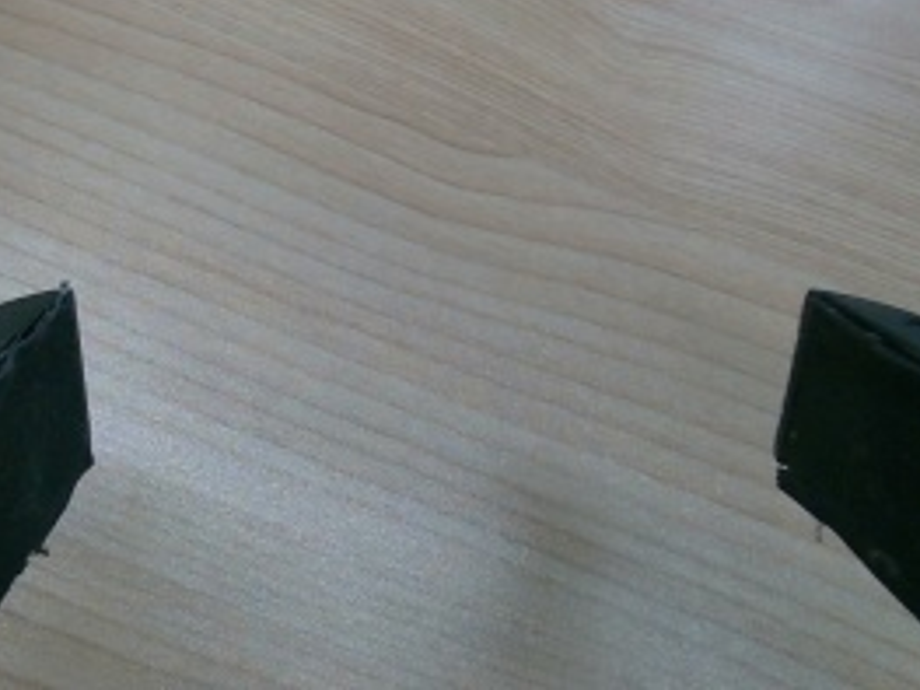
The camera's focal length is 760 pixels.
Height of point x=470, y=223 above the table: 0.0cm
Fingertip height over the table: 3.3cm
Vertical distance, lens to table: 13.3cm
